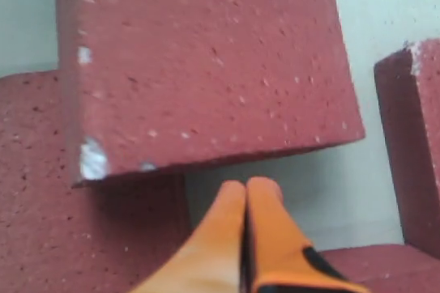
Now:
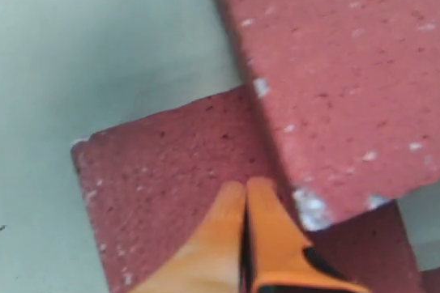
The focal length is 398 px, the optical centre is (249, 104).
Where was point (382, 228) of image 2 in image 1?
[157, 206]
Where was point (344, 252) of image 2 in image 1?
[120, 222]
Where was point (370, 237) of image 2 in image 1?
[145, 212]
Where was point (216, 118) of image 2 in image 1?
[31, 92]
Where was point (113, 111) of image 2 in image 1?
out of view
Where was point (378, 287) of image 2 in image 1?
[143, 257]
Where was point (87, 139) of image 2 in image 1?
out of view
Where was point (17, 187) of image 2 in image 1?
out of view
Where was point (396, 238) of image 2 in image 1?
[167, 216]
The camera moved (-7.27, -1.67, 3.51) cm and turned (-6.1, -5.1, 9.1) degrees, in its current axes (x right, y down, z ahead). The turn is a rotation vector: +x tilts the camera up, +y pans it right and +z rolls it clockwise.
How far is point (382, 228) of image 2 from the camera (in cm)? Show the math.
In image 1: (157, 206)
Lens distortion: small
Corrected for the turn = (157, 206) rotated by (6.1, 5.1, -9.1) degrees = (208, 171)
Parallax in x = 208 − 382 = -174 px
Pixels from centre = 208 − 249 = -41 px
Depth = (focal length × move right − pixels from centre × move ahead) / parallax = (398 × (-7.27) − (-41) × 3.51) / (-174) = (-2893.46 − (-143.91)) / (-174) = -2749.55 / (-174) = 15.8 cm
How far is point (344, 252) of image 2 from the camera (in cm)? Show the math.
In image 1: (120, 222)
Lens distortion: small
Corrected for the turn = (120, 222) rotated by (6.1, 5.1, -9.1) degrees = (177, 190)
Parallax in x = 177 − 344 = -167 px
Pixels from centre = 177 − 249 = -72 px
Depth = (focal length × move right − pixels from centre × move ahead) / parallax = (398 × (-7.27) − (-72) × 3.51) / (-167) = (-2893.46 − (-252.72)) / (-167) = -2640.74 / (-167) = 15.8 cm
